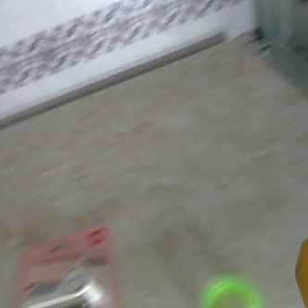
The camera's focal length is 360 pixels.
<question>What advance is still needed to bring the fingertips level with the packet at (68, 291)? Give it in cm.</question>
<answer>about 13.2 cm</answer>
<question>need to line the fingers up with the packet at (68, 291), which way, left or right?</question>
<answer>left</answer>
